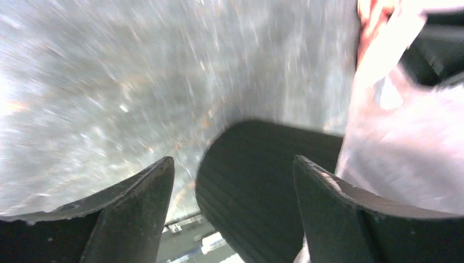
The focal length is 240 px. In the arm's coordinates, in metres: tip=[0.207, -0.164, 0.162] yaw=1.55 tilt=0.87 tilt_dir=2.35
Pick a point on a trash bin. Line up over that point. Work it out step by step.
Trash bin: pixel (257, 192)
Where the gripper would land: (144, 117)
Gap right in the picture ~ 0.068 m
Gap up in the picture ~ -0.070 m
Picture right, in the arm's axes = (cos(yaw), sin(yaw)) = (cos(1.55), sin(1.55)) = (0.021, 1.000)
Picture up, in the arm's axes = (-sin(yaw), cos(yaw)) = (-1.000, 0.021)
Move = gap right * picture right + gap up * picture up = 0.068 * (0.021, 1.000) + (-0.070) * (-1.000, 0.021) = (0.071, 0.067) m
Target = tip + move = (0.207, -0.164) + (0.071, 0.067) = (0.278, -0.097) m
Distance to move = sqrt(0.071**2 + 0.067**2) = 0.098 m
Lined up to begin with (within 0.02 m)? 0.098 >= 0.02, so no
